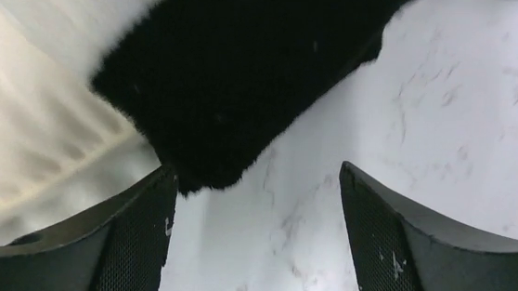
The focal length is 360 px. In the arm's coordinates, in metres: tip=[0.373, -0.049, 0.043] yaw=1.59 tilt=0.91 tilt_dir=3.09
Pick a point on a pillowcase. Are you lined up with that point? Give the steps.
Pillowcase: at (282, 28)
Going straight down, the gripper lands at: (251, 165)
Error right in the picture ≈ 0.003 m
Error up in the picture ≈ 0.045 m
Picture right, in the arm's axes = (cos(yaw), sin(yaw)) = (cos(1.59), sin(1.59)) = (-0.019, 1.000)
Picture up, in the arm's axes = (-sin(yaw), cos(yaw)) = (-1.000, -0.019)
Move = error right × picture right + error up × picture up = 0.003 × (-0.019, 1.000) + 0.045 × (-1.000, -0.019) = (-0.045, 0.002) m
Goal = tip + move = (0.373, -0.049) + (-0.045, 0.002) = (0.328, -0.047) m
Distance to move = √((-0.045)² + 0.002²) = 0.045 m
Lined up (within 0.02 m)? 0.045 ≥ 0.02, so no
